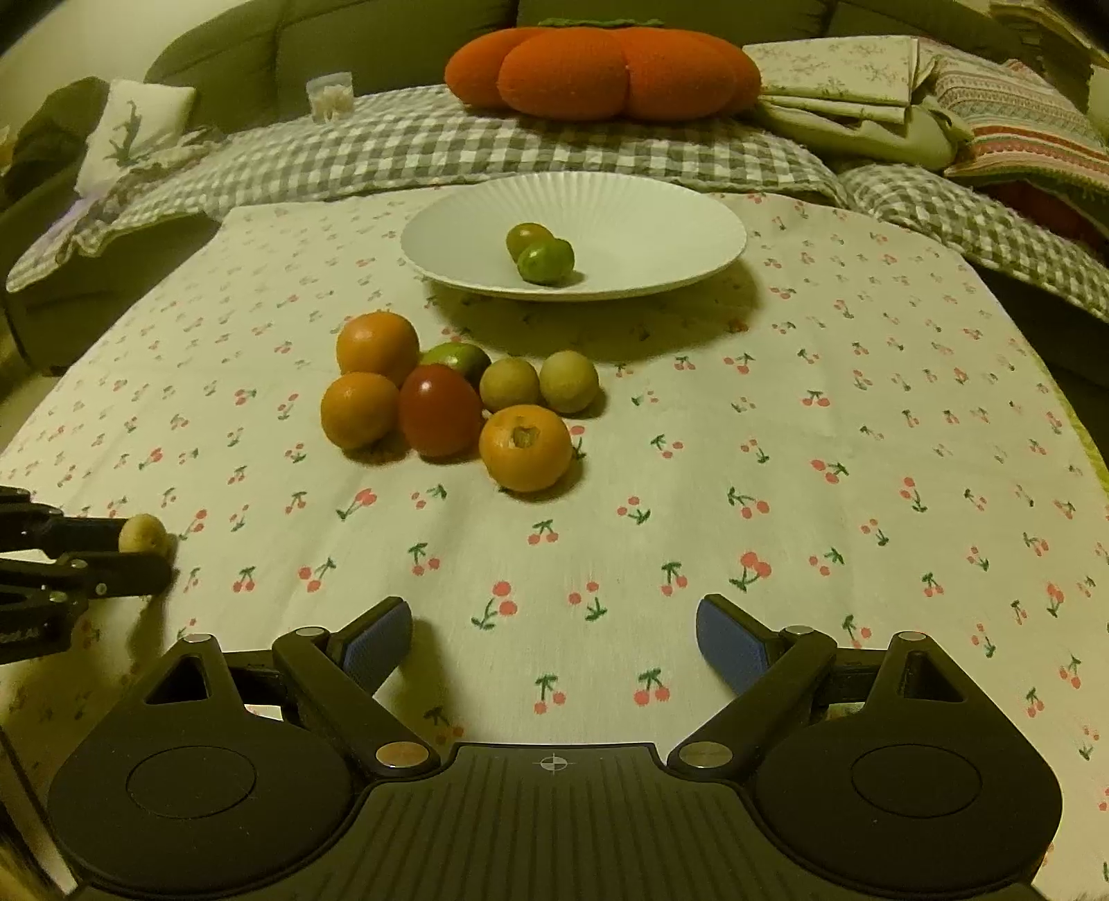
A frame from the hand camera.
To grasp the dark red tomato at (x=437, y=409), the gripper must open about 4 centimeters.
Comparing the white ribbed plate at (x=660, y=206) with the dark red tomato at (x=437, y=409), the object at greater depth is the white ribbed plate.
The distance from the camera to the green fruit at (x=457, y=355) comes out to 22 centimeters.
